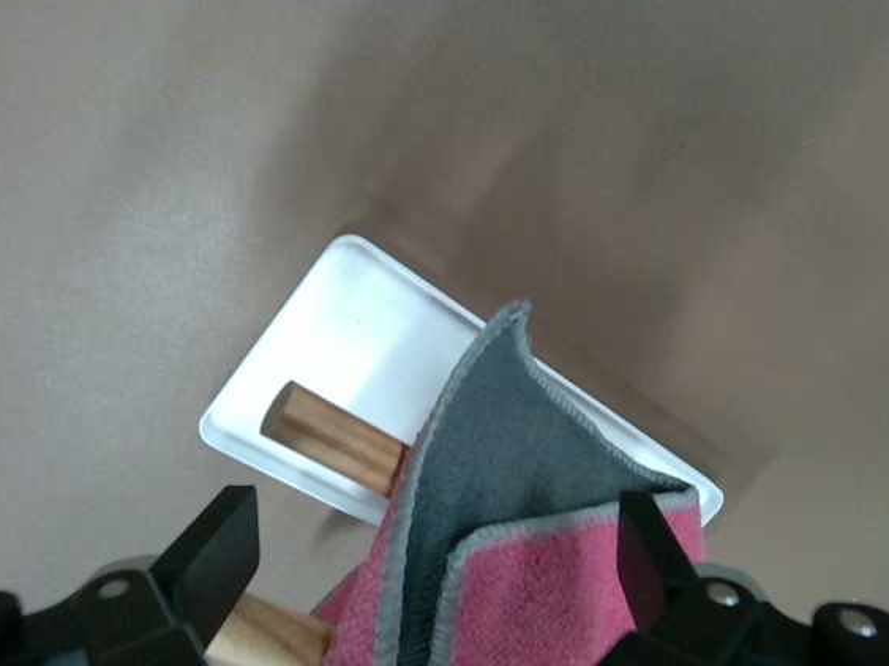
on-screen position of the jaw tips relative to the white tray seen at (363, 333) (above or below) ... Below.
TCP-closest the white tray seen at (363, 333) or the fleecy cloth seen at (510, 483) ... The fleecy cloth.
